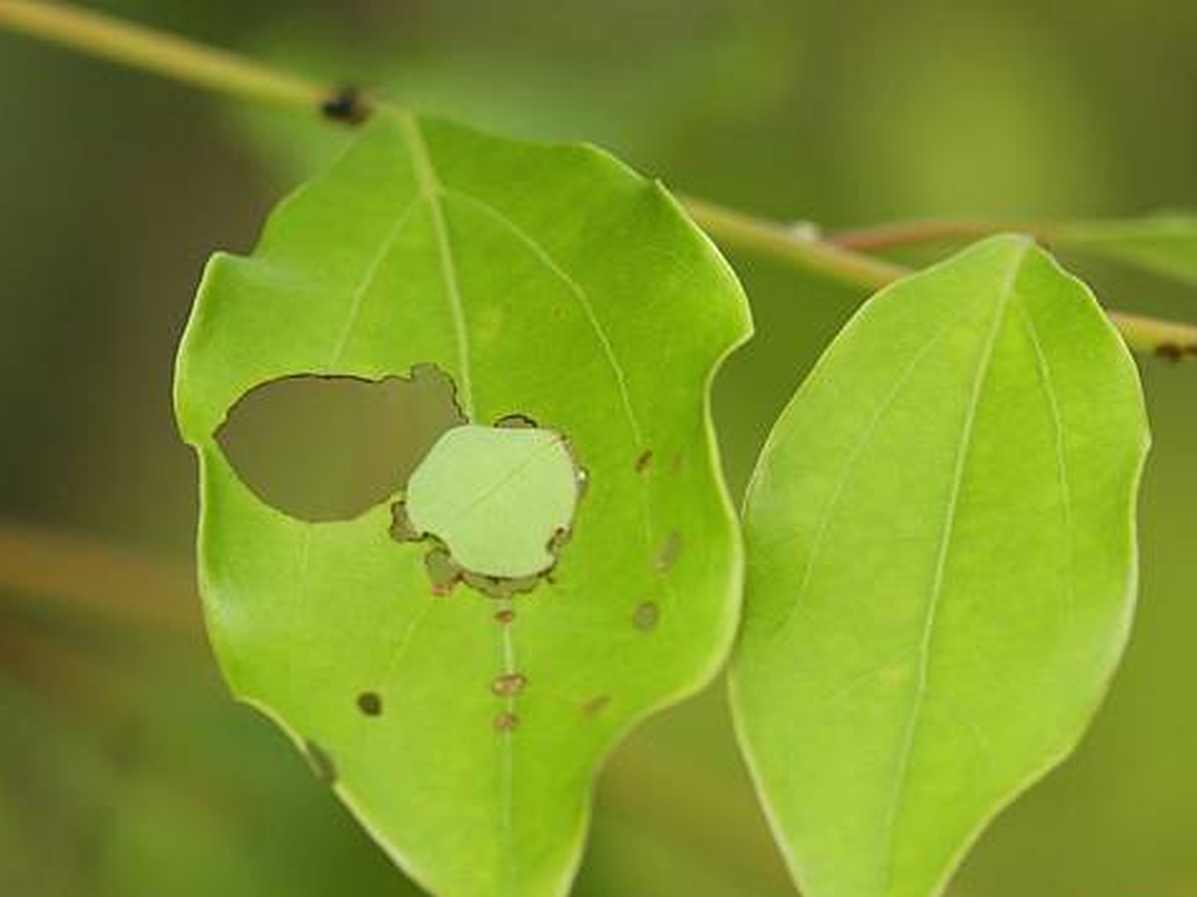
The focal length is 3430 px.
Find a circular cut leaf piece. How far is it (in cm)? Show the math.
Pixel: (495, 497)
Edges: (409, 492), (575, 505)
Apparent size = √((575 - 409)² + (505 - 492)²) = 167 px
Physical size ≈ 1.6 cm
Depth = focal length · physical size / apparent size = 3430 · 1.6 / 167 = 32.9 cm
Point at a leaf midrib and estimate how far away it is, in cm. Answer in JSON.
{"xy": [931, 608], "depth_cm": 31.3}
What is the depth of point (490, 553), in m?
0.316
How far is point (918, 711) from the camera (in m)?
0.308
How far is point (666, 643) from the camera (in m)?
0.301
